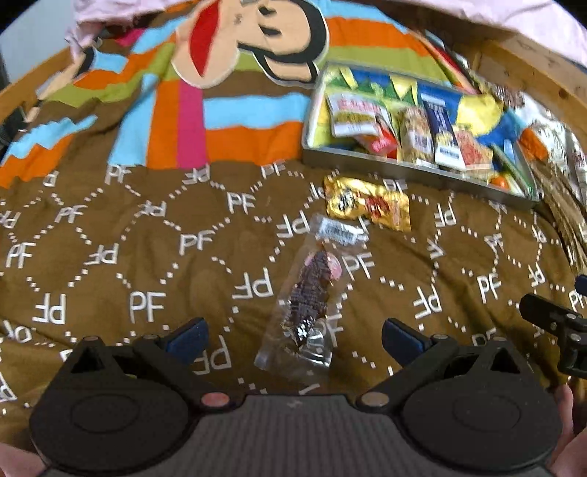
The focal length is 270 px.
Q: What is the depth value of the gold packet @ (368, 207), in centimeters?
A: 28.8 cm
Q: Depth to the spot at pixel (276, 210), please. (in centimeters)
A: 27.7 cm
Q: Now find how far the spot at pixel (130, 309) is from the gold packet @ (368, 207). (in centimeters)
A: 25.6 cm
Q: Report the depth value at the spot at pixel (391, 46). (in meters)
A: 0.411 m
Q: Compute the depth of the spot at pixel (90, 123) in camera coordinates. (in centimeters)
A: 27.1 cm
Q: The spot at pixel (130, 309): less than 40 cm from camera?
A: Yep
